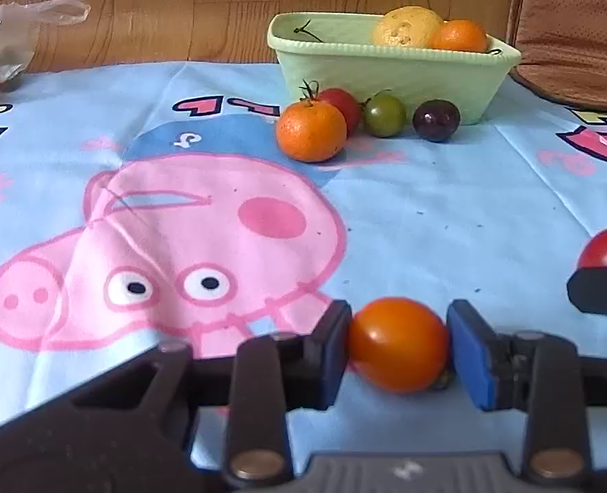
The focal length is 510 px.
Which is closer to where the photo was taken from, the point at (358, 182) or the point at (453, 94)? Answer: point at (358, 182)
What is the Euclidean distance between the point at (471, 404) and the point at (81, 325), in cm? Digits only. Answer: 13.6
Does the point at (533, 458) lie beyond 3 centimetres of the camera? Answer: yes
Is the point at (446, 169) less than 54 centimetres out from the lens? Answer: yes
